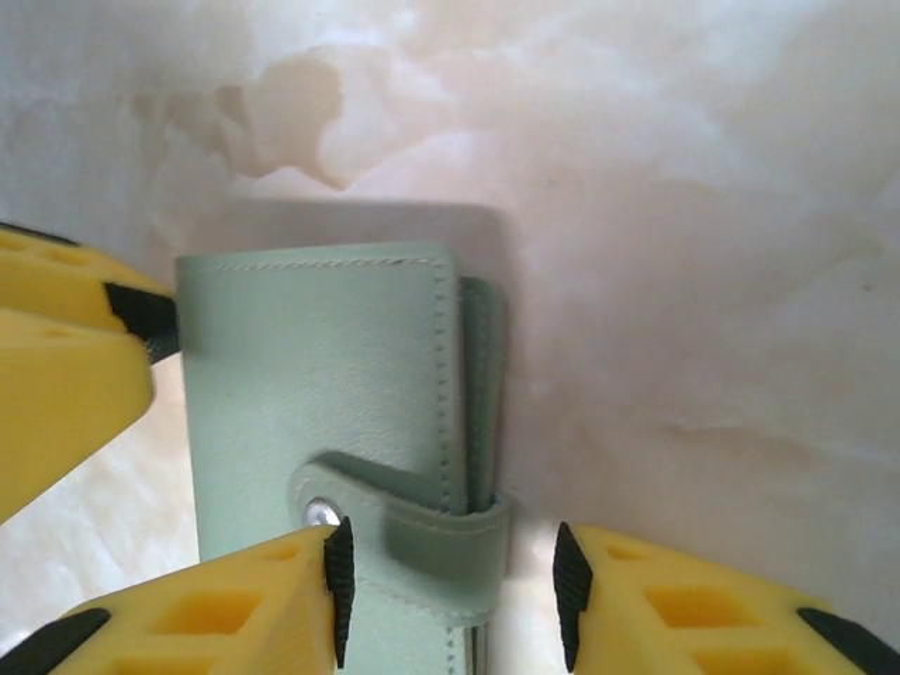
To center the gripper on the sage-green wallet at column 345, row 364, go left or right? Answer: I'd say left.
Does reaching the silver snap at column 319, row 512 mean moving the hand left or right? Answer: Left, judging by the image.
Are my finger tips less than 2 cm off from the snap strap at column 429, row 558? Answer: yes
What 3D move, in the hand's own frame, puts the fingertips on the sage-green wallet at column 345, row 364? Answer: It's 2.0 cm left, 2.3 cm up and 2.4 cm forward in the gripper's frame.
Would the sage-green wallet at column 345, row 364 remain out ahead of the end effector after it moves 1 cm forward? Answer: yes
